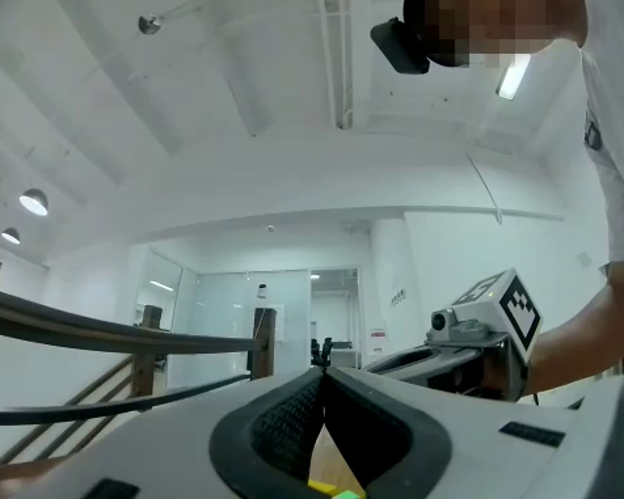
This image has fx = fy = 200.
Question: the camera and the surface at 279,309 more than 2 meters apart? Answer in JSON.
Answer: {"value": true}

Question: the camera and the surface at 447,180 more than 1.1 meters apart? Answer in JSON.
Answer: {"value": true}

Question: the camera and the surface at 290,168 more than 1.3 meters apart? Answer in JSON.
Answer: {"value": true}

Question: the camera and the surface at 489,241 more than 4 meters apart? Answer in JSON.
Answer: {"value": false}

